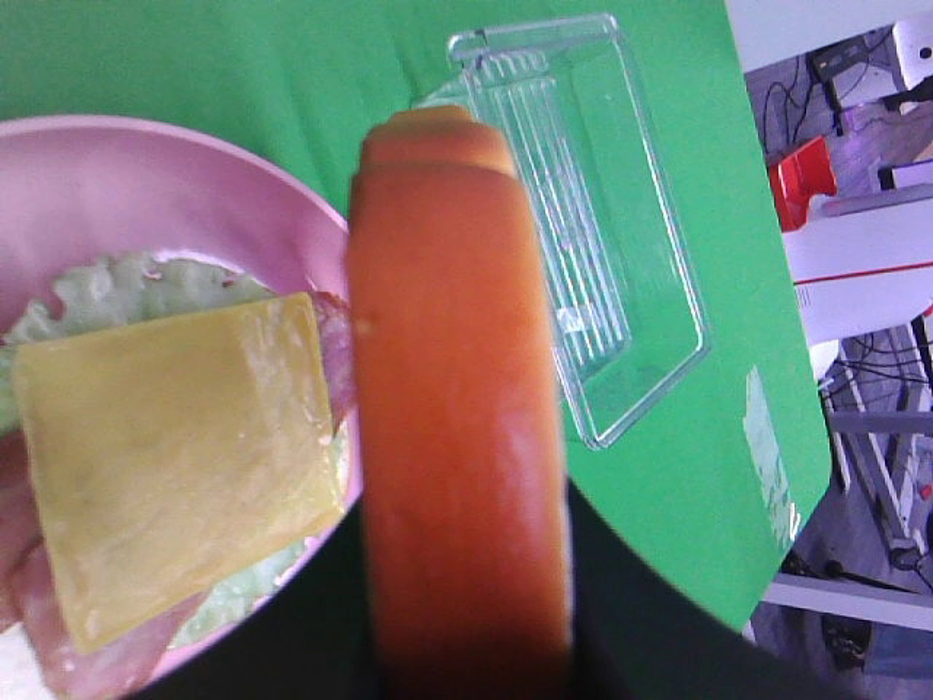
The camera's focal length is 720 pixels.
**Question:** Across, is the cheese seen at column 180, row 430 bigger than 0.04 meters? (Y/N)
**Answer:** Y.

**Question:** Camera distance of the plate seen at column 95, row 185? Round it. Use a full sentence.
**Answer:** Relative to the camera, the plate seen at column 95, row 185 sits at a depth of 22 centimeters.

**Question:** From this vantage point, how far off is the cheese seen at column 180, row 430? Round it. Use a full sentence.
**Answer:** The distance between the lens and the cheese seen at column 180, row 430 is 21 centimeters.

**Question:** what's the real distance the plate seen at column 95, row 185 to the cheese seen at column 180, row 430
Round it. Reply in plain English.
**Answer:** Straight-line distance, the plate seen at column 95, row 185 to the cheese seen at column 180, row 430: 8 centimeters.

